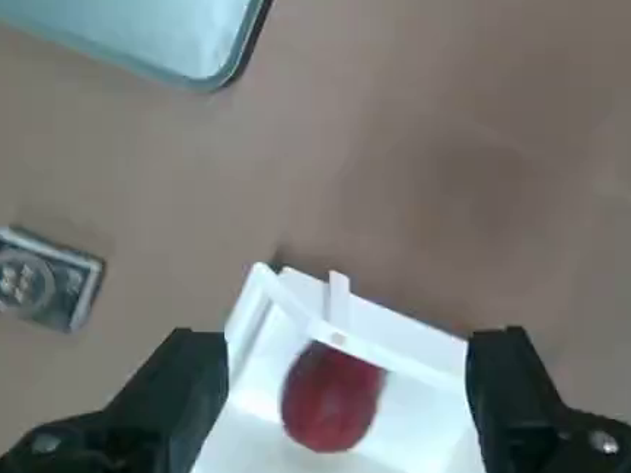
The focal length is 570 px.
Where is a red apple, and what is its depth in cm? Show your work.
Location: (331, 390)
Opposite edges: (285, 383), (372, 420)
Apparent size = √((372 - 285)² + (420 - 383)²) = 95 px
Physical size ≈ 7.0 cm
Distance = focal length · physical size / apparent size = 570 · 7.0 / 95 = 42.0 cm
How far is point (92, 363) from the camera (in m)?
0.445
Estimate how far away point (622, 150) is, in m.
0.461
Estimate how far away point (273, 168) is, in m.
0.436
